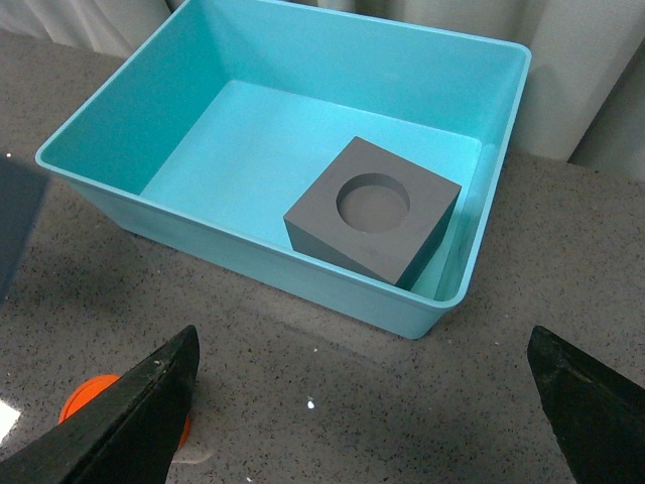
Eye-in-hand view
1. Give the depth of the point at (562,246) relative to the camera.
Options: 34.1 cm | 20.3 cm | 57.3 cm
34.1 cm
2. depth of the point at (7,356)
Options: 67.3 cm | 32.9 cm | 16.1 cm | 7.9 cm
32.9 cm
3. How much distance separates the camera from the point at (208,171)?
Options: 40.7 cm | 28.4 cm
40.7 cm
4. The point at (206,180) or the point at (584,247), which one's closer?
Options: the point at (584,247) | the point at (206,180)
the point at (584,247)
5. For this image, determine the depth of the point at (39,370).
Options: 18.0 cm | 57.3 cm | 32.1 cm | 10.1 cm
32.1 cm
